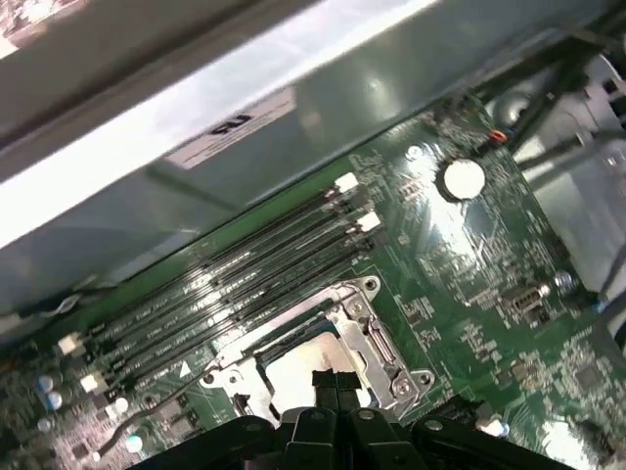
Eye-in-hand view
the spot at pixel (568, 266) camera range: 20cm
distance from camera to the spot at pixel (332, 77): 9cm
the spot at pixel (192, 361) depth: 20cm
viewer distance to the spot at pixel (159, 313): 20cm
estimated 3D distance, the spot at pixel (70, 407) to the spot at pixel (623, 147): 33cm
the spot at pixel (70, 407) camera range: 20cm
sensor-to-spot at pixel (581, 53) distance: 20cm
